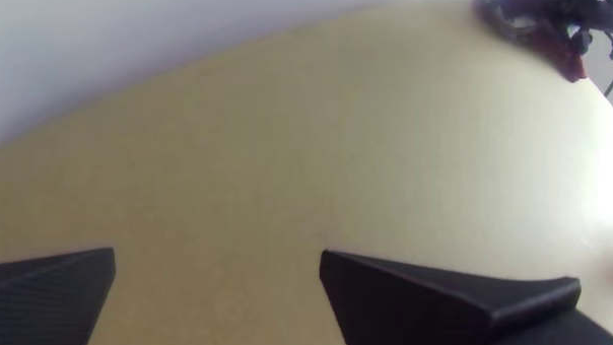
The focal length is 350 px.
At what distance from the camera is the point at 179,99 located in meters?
0.44

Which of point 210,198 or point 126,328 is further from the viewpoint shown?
point 210,198

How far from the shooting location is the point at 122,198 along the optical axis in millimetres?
349

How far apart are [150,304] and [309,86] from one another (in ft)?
1.10

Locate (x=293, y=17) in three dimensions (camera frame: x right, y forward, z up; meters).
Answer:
(-0.013, 0.659, 0.309)

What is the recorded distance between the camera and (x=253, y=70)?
478 millimetres

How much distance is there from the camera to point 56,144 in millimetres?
377

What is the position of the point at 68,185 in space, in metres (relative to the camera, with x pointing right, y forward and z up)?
(-0.281, 0.348, -0.016)

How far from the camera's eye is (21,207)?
32.2cm

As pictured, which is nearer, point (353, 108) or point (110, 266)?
point (110, 266)

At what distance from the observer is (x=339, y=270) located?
10.0 centimetres

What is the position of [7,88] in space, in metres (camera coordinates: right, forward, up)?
(-0.466, 0.396, 0.140)

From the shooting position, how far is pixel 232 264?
32.6 cm

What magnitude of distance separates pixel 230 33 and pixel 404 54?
0.31 metres

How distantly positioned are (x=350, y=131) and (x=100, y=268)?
1.226ft

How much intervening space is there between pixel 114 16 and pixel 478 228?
1.903 feet

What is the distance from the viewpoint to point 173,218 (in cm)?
34.4

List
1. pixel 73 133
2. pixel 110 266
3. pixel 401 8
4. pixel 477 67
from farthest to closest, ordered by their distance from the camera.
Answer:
pixel 401 8
pixel 477 67
pixel 73 133
pixel 110 266

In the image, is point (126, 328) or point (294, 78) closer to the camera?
point (126, 328)

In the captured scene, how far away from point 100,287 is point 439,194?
381 millimetres

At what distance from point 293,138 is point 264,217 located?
0.11 m

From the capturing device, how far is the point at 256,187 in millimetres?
375

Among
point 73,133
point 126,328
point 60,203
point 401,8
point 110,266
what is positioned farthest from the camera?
point 401,8
